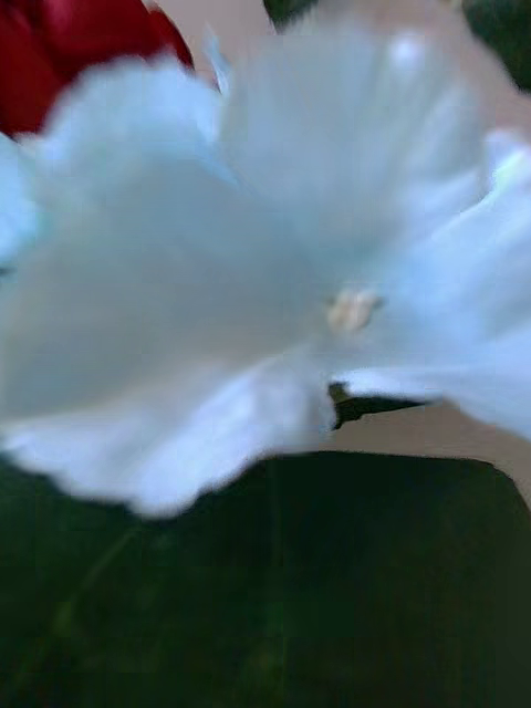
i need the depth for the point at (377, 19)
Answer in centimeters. approx. 17.5 centimeters
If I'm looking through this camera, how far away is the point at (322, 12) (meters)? approx. 0.177 meters
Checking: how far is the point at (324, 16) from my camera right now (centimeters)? approx. 17.7 centimeters
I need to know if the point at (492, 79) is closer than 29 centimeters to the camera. yes
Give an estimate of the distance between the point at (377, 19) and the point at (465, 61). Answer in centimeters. approx. 3.9 centimeters
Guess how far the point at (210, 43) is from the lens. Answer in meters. approx. 0.180 meters
